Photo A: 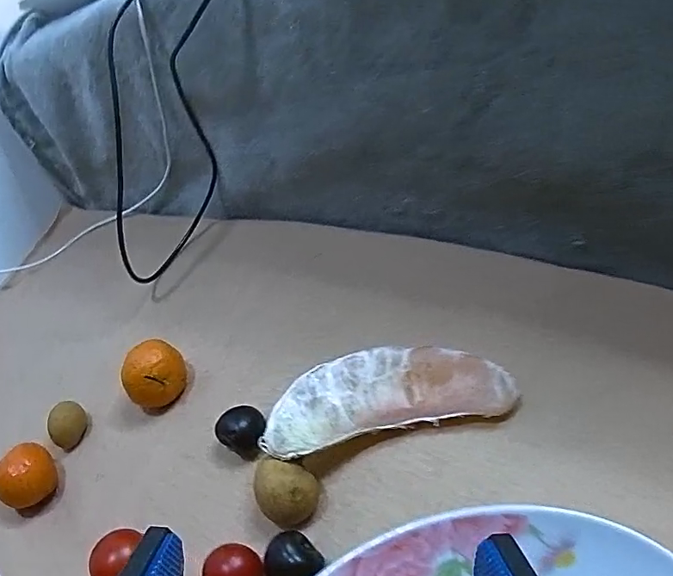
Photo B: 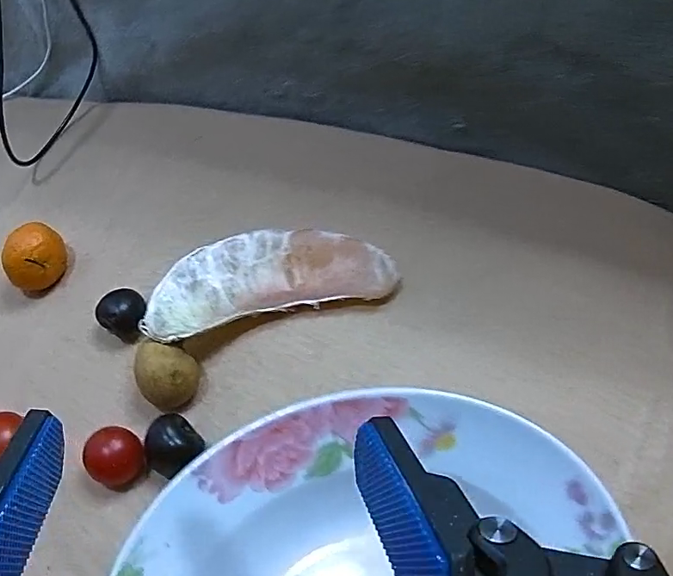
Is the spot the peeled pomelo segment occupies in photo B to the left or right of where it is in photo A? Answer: Left.
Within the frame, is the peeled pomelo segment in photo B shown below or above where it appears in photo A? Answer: Above.
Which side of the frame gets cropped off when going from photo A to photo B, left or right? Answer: Left.
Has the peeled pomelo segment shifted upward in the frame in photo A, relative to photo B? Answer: No.
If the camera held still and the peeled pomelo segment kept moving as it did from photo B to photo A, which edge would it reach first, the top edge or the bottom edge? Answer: The bottom edge.
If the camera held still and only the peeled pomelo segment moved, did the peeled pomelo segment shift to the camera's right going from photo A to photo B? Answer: No.
